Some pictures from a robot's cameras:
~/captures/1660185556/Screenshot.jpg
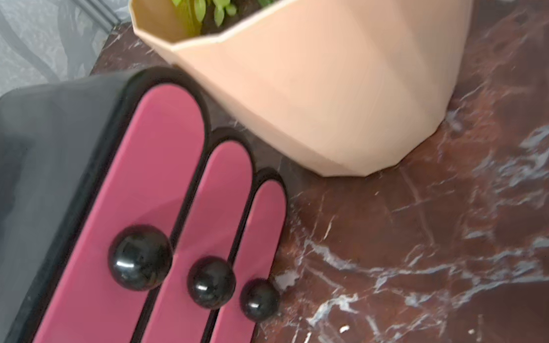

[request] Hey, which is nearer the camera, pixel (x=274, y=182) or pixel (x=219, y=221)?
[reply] Pixel (x=219, y=221).
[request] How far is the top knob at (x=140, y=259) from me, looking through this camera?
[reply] About 14.9 centimetres.
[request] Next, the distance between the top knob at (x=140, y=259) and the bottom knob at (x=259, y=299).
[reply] About 11.1 centimetres.
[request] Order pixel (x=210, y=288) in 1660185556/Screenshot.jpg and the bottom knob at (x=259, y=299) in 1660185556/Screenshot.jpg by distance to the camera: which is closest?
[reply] Pixel (x=210, y=288) in 1660185556/Screenshot.jpg.
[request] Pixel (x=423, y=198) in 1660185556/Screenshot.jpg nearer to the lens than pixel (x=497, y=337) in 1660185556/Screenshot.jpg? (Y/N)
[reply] N.
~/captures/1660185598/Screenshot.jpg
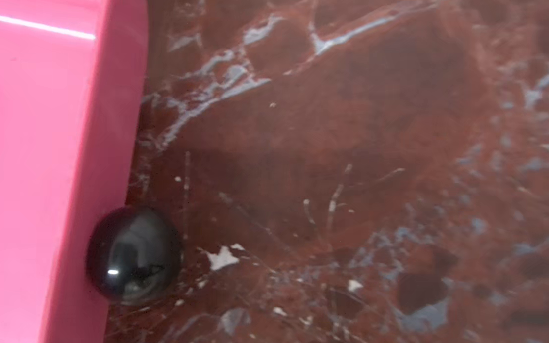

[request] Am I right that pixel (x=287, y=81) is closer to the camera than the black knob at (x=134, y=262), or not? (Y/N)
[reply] N.
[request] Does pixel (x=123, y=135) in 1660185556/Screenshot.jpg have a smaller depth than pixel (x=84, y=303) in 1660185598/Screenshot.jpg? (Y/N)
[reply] N.
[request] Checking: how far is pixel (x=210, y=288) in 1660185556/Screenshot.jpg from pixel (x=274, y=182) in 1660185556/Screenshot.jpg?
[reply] About 10.5 centimetres.
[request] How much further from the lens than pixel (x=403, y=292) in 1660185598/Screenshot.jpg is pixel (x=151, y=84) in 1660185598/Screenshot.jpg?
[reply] About 3.1 centimetres.
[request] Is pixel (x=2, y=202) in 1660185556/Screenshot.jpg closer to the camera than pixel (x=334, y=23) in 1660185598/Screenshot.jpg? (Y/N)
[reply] N.
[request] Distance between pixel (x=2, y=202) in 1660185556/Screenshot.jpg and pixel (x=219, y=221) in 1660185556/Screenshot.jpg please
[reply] About 12.6 centimetres.
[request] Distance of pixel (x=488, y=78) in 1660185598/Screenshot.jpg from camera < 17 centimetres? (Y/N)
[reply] Y.
